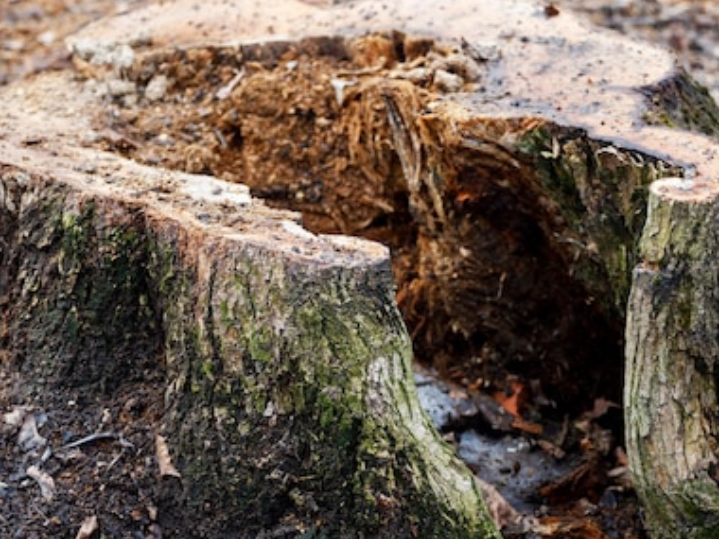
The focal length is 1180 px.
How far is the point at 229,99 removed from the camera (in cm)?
376

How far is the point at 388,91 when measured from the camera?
139 inches

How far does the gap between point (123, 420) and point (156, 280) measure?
1.24ft

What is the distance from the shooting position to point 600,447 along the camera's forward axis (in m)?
3.79

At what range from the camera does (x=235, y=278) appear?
2788 mm

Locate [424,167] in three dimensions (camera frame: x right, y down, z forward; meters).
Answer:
(0.20, -0.31, 3.55)

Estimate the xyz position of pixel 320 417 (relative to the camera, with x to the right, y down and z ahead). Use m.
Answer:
(-0.09, 0.34, 2.75)

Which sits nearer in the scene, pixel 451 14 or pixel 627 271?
pixel 627 271

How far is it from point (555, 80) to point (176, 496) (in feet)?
5.24

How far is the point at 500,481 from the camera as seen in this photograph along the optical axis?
381cm

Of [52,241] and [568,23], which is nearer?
[52,241]

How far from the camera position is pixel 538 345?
3975mm

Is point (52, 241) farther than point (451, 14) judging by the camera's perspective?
No

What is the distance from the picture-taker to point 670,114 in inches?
132

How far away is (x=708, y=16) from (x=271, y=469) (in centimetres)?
453

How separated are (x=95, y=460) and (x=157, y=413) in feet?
0.64

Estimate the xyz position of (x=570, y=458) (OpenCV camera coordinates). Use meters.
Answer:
(0.69, 0.62, 3.85)

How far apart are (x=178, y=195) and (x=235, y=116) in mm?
737

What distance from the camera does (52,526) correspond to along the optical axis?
2911mm

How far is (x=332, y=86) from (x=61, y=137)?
2.77ft

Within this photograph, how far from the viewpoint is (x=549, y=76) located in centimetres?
347
